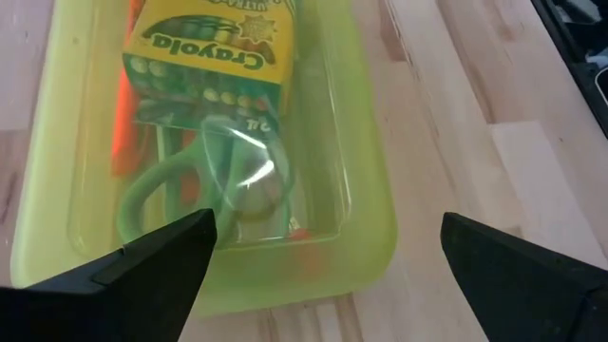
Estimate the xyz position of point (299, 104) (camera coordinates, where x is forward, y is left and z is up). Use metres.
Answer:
(0.188, 0.004, 0.042)

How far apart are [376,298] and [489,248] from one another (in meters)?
0.09

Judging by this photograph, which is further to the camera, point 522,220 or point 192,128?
point 522,220

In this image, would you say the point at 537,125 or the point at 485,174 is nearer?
the point at 485,174

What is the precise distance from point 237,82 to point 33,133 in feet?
0.35

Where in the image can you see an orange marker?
(121, 133)

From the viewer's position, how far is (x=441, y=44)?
23.1cm

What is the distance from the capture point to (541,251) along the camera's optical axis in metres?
0.08

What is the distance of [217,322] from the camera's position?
14.8 cm

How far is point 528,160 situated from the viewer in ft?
0.69

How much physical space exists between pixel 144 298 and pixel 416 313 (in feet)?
0.47

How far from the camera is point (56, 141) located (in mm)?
143

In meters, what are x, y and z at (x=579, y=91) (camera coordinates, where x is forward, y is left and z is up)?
(0.240, -0.215, 0.064)

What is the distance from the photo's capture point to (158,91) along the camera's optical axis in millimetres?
142

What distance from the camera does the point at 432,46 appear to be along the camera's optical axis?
229 millimetres

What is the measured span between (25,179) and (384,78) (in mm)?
214

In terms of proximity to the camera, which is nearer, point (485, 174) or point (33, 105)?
point (33, 105)

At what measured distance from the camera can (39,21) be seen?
182mm
